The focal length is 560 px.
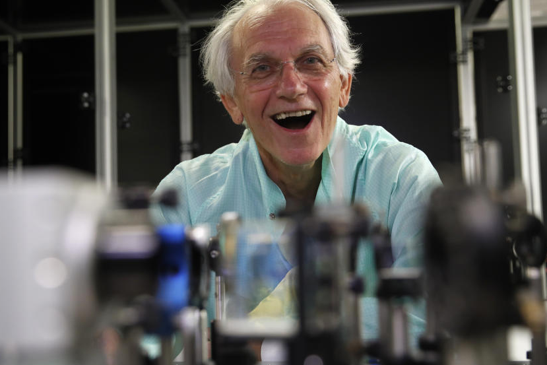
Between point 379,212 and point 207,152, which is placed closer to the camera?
point 379,212

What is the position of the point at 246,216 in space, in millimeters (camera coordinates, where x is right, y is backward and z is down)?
(-79, -1642, 100)

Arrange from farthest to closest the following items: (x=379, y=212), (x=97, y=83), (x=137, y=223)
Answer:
1. (x=97, y=83)
2. (x=379, y=212)
3. (x=137, y=223)

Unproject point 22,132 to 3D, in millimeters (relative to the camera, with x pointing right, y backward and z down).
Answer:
(-1353, -3035, -268)

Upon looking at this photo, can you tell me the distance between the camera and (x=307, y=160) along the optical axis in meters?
1.60

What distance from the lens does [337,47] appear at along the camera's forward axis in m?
1.69

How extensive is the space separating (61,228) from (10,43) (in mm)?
3061

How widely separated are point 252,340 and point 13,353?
27cm

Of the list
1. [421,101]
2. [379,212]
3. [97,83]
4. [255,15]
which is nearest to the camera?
[379,212]

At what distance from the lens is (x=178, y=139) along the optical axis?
11.5 feet

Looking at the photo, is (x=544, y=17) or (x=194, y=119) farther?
(x=194, y=119)

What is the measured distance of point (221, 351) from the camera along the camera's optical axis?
0.70m

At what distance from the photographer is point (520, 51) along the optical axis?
2.64 meters

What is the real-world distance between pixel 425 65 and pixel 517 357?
2.57 metres

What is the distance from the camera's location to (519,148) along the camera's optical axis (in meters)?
2.64

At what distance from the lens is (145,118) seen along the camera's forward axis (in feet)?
10.9

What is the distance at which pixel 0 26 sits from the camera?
3.11 meters

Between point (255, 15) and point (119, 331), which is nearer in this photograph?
point (119, 331)

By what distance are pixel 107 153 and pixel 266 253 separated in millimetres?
2183

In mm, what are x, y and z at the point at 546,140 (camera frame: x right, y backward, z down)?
(1455, -2956, -225)

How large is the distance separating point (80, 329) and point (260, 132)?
121cm

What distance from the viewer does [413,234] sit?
1.38 meters

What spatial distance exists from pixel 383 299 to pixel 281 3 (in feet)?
3.93
